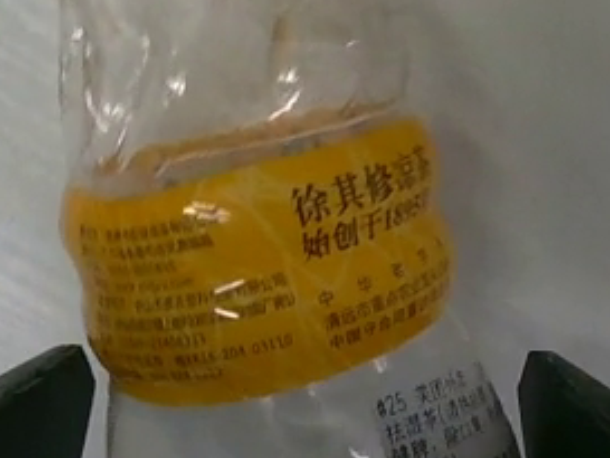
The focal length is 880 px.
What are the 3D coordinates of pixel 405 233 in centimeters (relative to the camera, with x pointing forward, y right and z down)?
(11.3, 1.3, 0.1)

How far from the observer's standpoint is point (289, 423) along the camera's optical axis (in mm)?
115

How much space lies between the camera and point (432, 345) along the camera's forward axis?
0.117m

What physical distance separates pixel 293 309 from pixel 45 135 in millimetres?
73

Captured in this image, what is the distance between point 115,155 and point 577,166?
87mm

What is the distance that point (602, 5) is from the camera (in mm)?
151

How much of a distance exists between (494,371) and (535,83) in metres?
0.056

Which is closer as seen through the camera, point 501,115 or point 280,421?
point 280,421

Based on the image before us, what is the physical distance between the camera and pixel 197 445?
0.117m

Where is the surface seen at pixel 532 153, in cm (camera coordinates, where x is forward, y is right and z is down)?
(15.8, 4.1, -1.4)

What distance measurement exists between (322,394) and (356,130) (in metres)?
0.035

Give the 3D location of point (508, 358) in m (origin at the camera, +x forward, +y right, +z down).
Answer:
(0.169, 0.040, 0.025)

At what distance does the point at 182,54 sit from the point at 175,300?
0.100 feet

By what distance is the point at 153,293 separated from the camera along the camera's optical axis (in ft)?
0.359

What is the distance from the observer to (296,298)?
0.107m

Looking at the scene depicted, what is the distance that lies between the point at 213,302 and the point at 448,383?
3.4 centimetres

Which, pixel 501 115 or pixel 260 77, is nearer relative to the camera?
pixel 260 77

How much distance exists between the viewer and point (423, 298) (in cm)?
11.5

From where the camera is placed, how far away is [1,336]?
0.555ft

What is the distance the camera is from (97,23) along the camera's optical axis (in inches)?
4.51

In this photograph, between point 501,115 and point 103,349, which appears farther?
point 501,115
